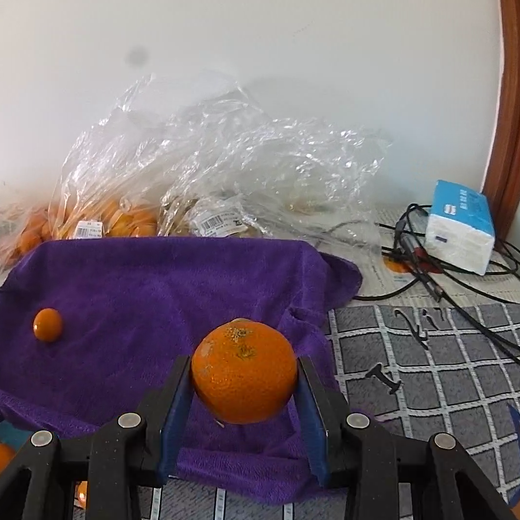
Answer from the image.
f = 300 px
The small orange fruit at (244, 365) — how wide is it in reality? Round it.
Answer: Around 4 centimetres.
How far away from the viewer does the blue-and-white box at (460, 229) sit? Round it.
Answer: Around 27 centimetres.
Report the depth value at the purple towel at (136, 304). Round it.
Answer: Around 28 centimetres.
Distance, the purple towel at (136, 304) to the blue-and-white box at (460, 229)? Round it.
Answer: Around 36 centimetres.
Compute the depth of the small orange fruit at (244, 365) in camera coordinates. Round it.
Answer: Around 10 centimetres.
